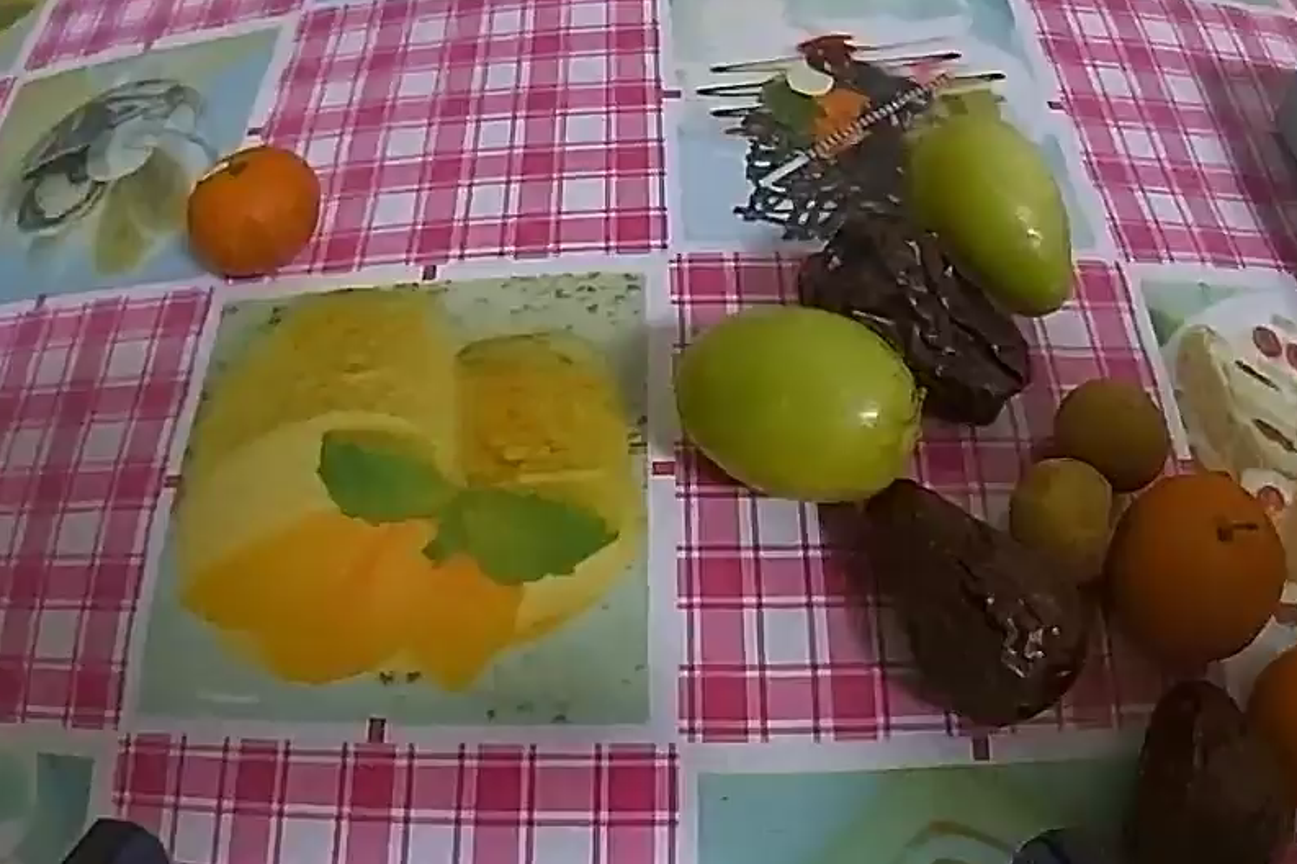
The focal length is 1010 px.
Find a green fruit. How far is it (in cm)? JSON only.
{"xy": [803, 405], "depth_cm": 18.9}
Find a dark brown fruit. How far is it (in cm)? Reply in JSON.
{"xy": [993, 625], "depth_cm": 17.0}
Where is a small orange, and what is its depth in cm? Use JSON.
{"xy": [257, 197], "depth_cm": 23.8}
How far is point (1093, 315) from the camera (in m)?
0.229
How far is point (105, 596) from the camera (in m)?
0.220
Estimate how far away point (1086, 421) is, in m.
0.195
